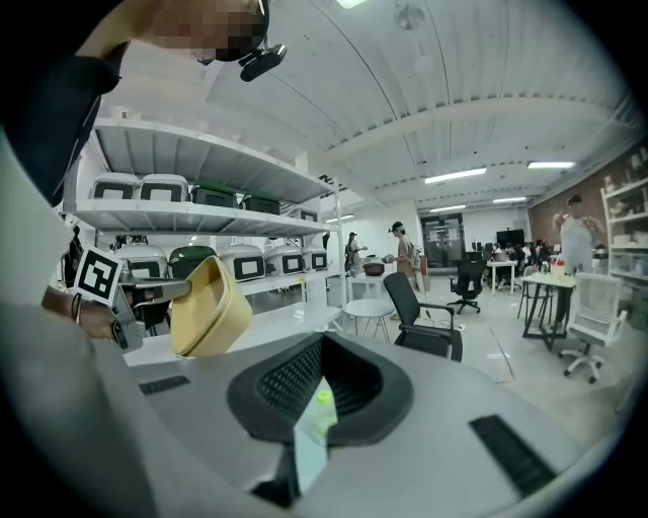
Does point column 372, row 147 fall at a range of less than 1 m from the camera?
no

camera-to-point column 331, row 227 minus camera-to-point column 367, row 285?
approx. -1.71 m

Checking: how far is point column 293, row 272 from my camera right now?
approx. 1.24 m

